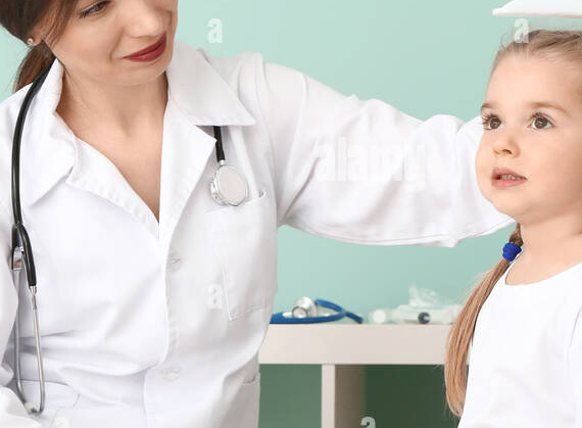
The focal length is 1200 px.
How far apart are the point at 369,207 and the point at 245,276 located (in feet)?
0.53

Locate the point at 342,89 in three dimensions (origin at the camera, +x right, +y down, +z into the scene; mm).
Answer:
(103, -249, 2391)

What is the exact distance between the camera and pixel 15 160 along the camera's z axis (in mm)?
1258

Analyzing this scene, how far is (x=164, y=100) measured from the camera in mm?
1361

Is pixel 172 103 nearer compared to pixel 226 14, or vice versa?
pixel 172 103

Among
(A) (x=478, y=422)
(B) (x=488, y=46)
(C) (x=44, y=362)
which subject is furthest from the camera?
(B) (x=488, y=46)

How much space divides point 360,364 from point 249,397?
2.59 ft

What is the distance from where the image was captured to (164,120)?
1319mm

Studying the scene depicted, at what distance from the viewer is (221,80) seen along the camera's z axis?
1.37 m

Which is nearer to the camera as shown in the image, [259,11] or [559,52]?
[559,52]

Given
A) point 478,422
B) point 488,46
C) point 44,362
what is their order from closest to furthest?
point 478,422, point 44,362, point 488,46

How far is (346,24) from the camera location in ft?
7.88

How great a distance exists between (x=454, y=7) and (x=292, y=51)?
1.10 ft

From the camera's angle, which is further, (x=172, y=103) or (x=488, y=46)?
(x=488, y=46)

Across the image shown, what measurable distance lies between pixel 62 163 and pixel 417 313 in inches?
38.8

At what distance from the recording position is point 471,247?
2.34 m

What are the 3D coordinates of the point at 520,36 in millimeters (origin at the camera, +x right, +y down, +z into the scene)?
(221, -171, 1142)

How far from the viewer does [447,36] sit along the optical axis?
2.37 m

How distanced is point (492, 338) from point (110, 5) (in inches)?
19.4

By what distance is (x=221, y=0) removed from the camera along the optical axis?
2434 mm

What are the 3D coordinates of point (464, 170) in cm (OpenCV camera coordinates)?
(19, -5, 127)

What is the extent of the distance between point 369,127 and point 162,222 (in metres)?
0.26

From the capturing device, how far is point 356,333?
2.01 m
